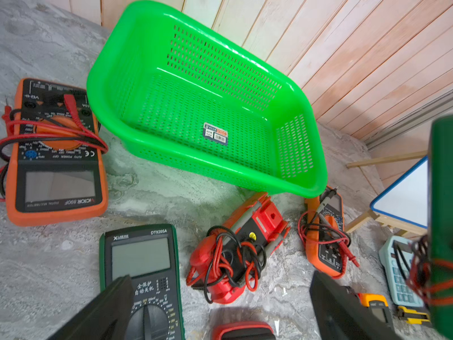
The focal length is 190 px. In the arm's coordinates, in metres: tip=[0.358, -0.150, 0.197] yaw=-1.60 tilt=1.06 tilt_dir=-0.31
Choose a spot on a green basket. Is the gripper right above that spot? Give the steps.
Green basket: pixel (172, 78)
Where the gripper would land: (160, 287)
Offset right in the image ~ -0.028 m, after correcting for the viewing angle (in raw pixels, the point is right of the landing spot)
Offset up in the image ~ 0.344 m
Image right, in the arm's axes = (cos(yaw), sin(yaw)) = (cos(-1.60), sin(-1.60)) = (-0.029, -1.000)
Image up, in the arm's axes = (-sin(yaw), cos(yaw)) = (1.000, -0.029)
Move = offset right * image right + offset up * image up = -0.028 * (-0.029, -1.000) + 0.344 * (1.000, -0.029) = (0.345, 0.018) m
Target = tip + move = (0.358, -0.150) + (0.345, 0.018) = (0.703, -0.132) m
Length of the move = sqrt(0.345**2 + 0.018**2) = 0.345 m
Lined up (within 0.02 m)? 0.345 >= 0.02, so no
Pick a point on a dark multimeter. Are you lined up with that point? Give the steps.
Dark multimeter: pixel (138, 250)
Where the gripper would land: (160, 287)
Offset right in the image ~ -0.031 m
Offset up in the image ~ 0.034 m
Image right, in the arm's axes = (cos(yaw), sin(yaw)) = (cos(-1.60), sin(-1.60)) = (-0.029, -1.000)
Image up, in the arm's axes = (-sin(yaw), cos(yaw)) = (1.000, -0.029)
Move = offset right * image right + offset up * image up = -0.031 * (-0.029, -1.000) + 0.034 * (1.000, -0.029) = (0.035, 0.030) m
Target = tip + move = (0.358, -0.150) + (0.035, 0.030) = (0.393, -0.120) m
Length of the move = sqrt(0.035**2 + 0.030**2) = 0.046 m
Lined up (within 0.02 m)? 0.046 >= 0.02, so no
